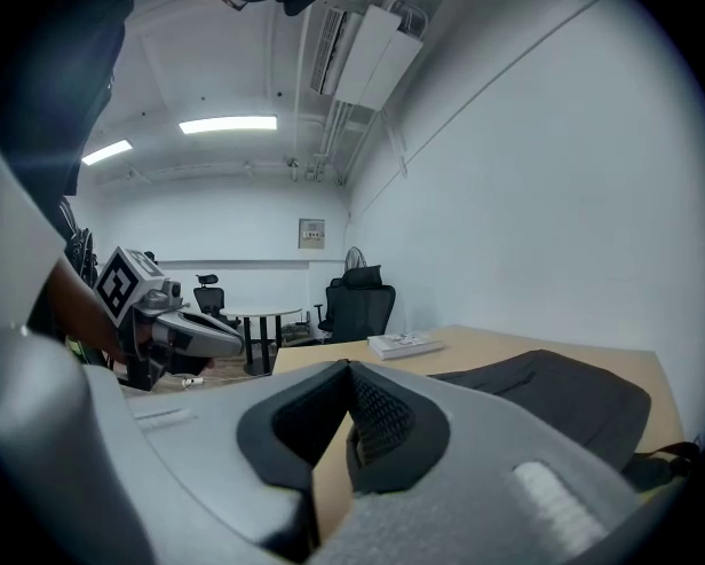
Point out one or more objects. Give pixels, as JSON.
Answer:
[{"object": "backpack", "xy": [555, 401]}]

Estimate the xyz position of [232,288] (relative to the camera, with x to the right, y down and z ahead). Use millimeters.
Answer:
(-1914, 101, 2451)

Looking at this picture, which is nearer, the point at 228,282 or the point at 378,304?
the point at 378,304

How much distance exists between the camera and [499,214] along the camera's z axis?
2.195ft

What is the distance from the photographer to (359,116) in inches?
65.28

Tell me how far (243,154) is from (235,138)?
31.8 centimetres

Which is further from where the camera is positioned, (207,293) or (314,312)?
(314,312)

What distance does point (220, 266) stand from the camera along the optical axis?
7.788ft

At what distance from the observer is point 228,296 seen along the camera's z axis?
2.434 meters

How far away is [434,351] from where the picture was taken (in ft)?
1.941

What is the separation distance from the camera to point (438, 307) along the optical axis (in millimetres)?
1125

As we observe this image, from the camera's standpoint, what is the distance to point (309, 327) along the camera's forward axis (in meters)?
2.733

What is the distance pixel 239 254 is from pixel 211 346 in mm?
2852

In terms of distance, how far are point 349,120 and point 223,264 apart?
9.115 feet

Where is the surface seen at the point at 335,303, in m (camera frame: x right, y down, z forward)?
(-0.129, 0.161, 1.341)

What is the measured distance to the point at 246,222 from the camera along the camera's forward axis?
243.8 centimetres

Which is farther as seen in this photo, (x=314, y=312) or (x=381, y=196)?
(x=314, y=312)

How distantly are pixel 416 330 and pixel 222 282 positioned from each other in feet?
9.295
